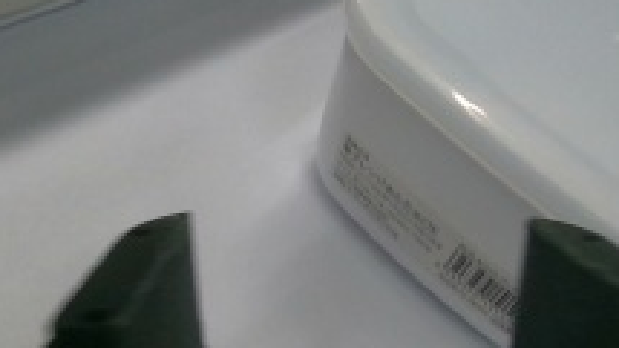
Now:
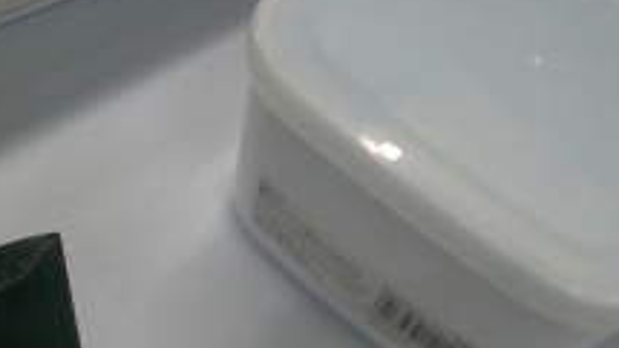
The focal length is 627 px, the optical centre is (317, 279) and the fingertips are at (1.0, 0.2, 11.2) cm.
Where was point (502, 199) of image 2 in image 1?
[586, 158]
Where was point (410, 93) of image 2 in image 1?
[499, 58]
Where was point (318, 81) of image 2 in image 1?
[414, 42]
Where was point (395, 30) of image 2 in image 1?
[487, 2]
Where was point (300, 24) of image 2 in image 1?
out of view
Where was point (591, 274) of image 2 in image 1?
out of view
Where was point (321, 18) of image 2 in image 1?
out of view
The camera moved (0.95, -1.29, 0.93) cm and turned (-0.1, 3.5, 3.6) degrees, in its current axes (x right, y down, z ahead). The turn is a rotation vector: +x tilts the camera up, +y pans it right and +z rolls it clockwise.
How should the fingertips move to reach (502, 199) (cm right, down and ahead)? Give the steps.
Match in image 1: (586, 158)
Lens distortion: small
Corrected for the turn = (586, 158) rotated by (0.1, -3.5, -3.6) degrees = (534, 145)
Shift in y = 145 - 199 = -54 px
Pixels from centre = 145 - 279 = -134 px
Depth = (focal length · move down - pixels from centre · move ahead) / shift = (627 · (-1.29) - (-134) · 0.93) / (-54) = (-808.83 - (-124.62)) / (-54) = -684.21 / (-54) = 12.7 cm
Right of the camera = (x - centre x) · depth / focal length = (502 - 317) · 12.7 / 627 = 3.7 cm
Down from the camera = (y - centre y) · depth / focal length = (199 - 279) · 12.7 / 627 = -1.6 cm
Offset = (right, down, depth) - fingertips = (3.7, -1.6, 12.7) - (1.0, 0.2, 11.2) = (2.7, -1.8, 1.5) cm
If I closed now, would that point be between the fingertips? no
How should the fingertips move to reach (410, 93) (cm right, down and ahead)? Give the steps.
Match in image 1: (499, 58)
Lens distortion: small
Corrected for the turn = (499, 58) rotated by (0.1, -3.5, -3.6) degrees = (444, 50)
Shift in y = 50 - 93 = -43 px
Pixels from centre = 50 - 279 = -229 px
Depth = (focal length · move down - pixels from centre · move ahead) / shift = (627 · (-1.29) - (-229) · 0.93) / (-43) = (-808.83 - (-212.97)) / (-43) = -595.86 / (-43) = 13.9 cm
Right of the camera = (x - centre x) · depth / focal length = (410 - 317) · 13.9 / 627 = 2.1 cm
Down from the camera = (y - centre y) · depth / focal length = (93 - 279) · 13.9 / 627 = -4.1 cm
Offset = (right, down, depth) - fingertips = (2.1, -4.1, 13.9) - (1.0, 0.2, 11.2) = (1.1, -4.3, 2.7) cm
If I closed now, would that point be between the fingertips? no
